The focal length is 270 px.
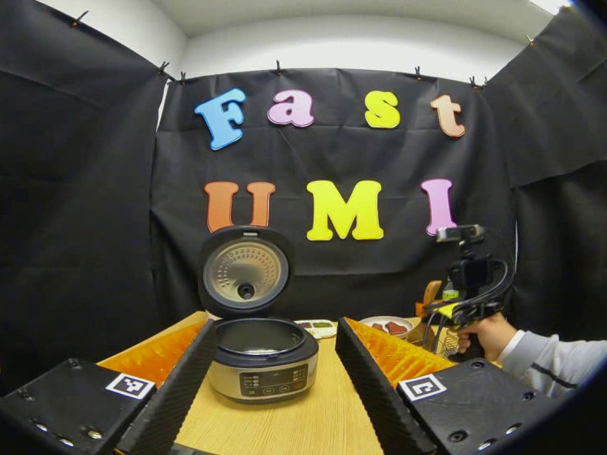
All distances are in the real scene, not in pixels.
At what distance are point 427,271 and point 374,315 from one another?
0.348 m

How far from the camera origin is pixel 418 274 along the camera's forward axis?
3.739 feet

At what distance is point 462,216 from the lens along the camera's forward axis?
3.675 ft

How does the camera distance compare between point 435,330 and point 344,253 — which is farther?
point 344,253

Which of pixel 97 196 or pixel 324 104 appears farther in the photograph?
pixel 324 104

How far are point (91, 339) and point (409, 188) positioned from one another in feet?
5.321

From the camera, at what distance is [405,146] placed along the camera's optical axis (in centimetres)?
117.5

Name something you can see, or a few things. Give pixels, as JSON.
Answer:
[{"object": "desk", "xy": [296, 427]}, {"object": "grey sleeve", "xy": [552, 362]}]

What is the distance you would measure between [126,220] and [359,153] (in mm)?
1128

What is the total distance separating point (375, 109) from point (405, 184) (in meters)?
0.468

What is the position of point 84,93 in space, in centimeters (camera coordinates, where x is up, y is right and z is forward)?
(58.8, -85.7, 60.5)

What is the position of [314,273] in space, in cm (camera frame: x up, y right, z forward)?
(-23.7, 4.9, 116.1)

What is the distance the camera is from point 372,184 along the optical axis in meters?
1.191

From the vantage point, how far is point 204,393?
0.416 m

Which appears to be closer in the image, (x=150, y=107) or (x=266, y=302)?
(x=266, y=302)

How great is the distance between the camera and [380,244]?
1.168 metres

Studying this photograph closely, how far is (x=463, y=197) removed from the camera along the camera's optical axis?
1118 mm

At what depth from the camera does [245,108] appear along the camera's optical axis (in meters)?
1.165
